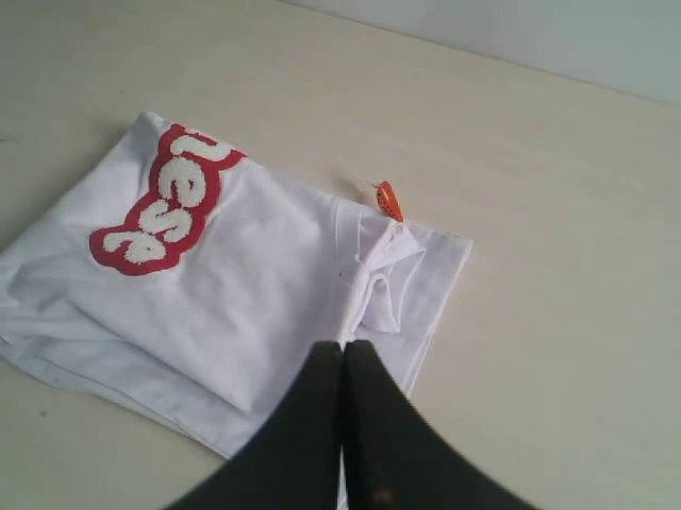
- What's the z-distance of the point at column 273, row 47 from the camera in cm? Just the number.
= 59.0
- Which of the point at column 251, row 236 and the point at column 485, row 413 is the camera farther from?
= point at column 251, row 236
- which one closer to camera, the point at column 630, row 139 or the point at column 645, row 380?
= point at column 645, row 380
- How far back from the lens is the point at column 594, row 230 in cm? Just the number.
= 42.9
